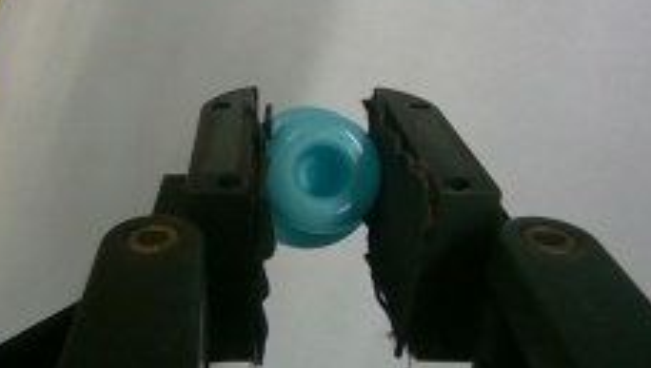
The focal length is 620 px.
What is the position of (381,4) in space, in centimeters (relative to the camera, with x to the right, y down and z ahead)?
(2.1, -7.0, 23.8)

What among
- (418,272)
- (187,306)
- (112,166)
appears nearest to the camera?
(187,306)

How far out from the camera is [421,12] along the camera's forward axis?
0.239 m

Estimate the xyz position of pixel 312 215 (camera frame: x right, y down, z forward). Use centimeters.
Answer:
(-0.2, 0.5, 9.6)

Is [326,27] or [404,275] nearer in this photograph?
[404,275]

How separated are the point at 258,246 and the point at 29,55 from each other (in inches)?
7.71

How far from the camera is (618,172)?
0.779ft

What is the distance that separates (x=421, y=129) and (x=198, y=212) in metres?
0.037

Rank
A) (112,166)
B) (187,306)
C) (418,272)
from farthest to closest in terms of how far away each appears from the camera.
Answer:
(112,166) > (418,272) > (187,306)

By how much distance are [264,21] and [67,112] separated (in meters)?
0.085

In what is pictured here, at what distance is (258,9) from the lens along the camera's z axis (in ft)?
0.778

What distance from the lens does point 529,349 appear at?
67mm

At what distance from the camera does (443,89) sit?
0.237 m

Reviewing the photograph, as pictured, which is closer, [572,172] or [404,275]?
[404,275]

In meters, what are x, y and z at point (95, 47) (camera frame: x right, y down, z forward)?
(-0.092, -0.054, 0.235)

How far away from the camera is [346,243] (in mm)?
233

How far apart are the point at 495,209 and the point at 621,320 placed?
2.0 cm

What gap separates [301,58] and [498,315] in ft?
0.567

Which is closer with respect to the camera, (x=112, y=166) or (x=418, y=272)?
(x=418, y=272)

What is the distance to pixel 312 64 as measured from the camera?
0.237 meters

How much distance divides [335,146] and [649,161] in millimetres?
181

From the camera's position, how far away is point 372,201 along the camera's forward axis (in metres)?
0.099

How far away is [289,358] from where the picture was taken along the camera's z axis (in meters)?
0.230
